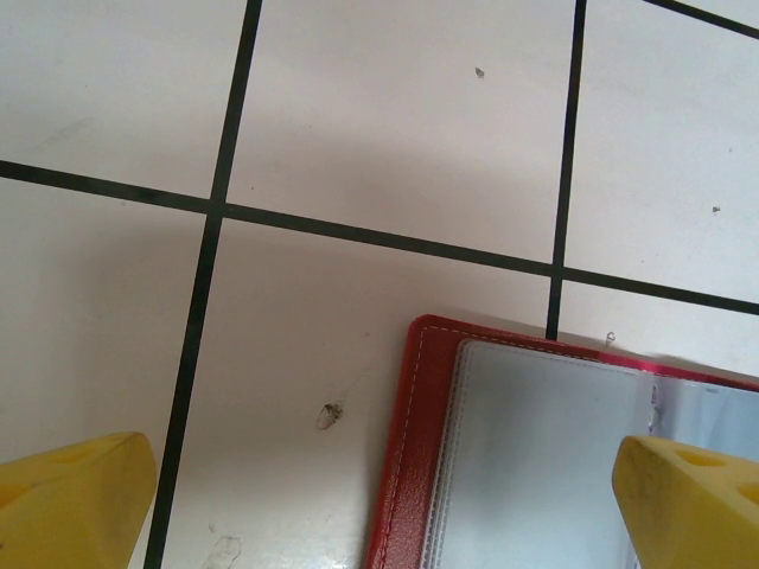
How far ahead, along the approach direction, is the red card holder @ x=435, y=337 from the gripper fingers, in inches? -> 1.6
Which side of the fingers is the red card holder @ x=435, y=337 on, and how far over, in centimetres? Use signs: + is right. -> +1.4
